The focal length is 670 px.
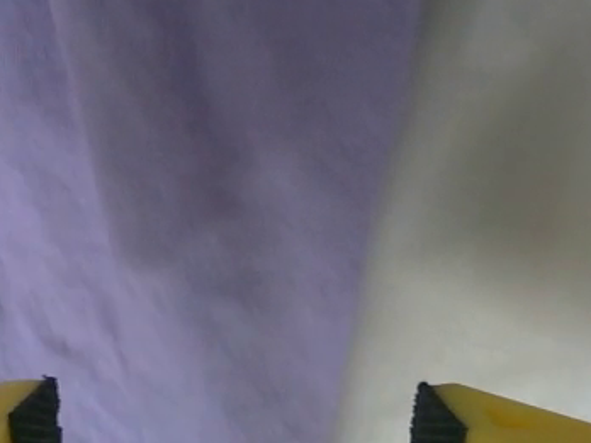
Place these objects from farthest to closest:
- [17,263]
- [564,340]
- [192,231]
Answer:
[17,263] > [192,231] > [564,340]

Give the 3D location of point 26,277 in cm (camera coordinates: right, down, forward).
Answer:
(-6.6, 1.4, 15.9)

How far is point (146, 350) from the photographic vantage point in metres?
0.151

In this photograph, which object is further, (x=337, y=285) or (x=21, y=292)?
(x=21, y=292)

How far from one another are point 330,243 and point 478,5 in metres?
0.047

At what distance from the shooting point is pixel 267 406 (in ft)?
0.464

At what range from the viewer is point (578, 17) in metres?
0.094

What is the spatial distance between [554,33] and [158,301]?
9.3 cm

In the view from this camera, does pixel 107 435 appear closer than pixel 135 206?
No

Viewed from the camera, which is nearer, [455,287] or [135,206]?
[455,287]

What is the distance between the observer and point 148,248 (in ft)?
0.459

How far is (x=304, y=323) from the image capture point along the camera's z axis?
0.428 feet

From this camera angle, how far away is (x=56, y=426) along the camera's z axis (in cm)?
9.2

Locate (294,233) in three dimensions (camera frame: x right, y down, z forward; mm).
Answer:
(0, 2, 124)

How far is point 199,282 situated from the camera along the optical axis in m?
0.137

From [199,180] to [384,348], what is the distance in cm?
4.7

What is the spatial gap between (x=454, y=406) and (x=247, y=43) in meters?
0.067

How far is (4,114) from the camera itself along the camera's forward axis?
14.3 cm

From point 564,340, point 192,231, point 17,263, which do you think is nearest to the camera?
point 564,340

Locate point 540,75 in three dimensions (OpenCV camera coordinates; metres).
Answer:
(0.035, -0.021, 0.099)

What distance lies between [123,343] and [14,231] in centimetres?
3.8

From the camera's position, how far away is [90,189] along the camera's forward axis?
14.1cm

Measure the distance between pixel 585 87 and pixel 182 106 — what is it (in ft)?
0.222
